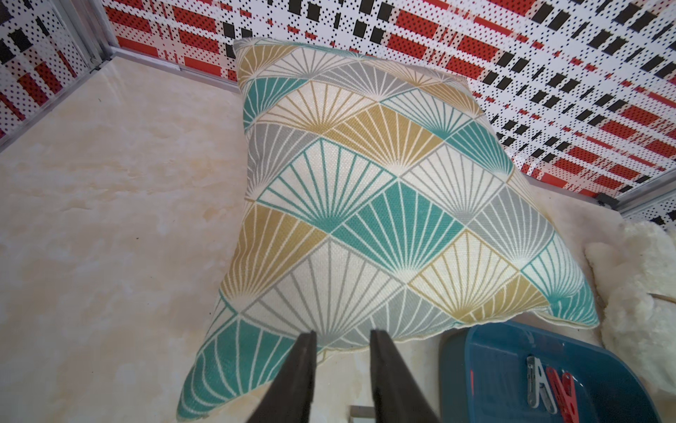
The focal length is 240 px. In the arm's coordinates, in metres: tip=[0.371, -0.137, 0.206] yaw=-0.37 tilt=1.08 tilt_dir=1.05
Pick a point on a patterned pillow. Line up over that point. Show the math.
Patterned pillow: pixel (398, 234)
Going straight down, the gripper lands at: (290, 366)
Offset right in the image ~ 0.061 m
Offset up in the image ~ 0.080 m
Image right, in the arm's axes = (cos(yaw), sin(yaw)) = (cos(-0.37), sin(-0.37)) = (0.932, -0.362)
Image up, in the arm's axes = (-sin(yaw), cos(yaw)) = (0.362, 0.932)
Move = offset right * image right + offset up * image up = 0.061 * (0.932, -0.362) + 0.080 * (0.362, 0.932) = (0.086, 0.052) m
Goal = tip + move = (0.371, -0.137) + (0.086, 0.052) = (0.457, -0.085) m
Length of the move = sqrt(0.086**2 + 0.052**2) = 0.100 m
Lined up to begin with (within 0.02 m)? 0.100 >= 0.02, so no
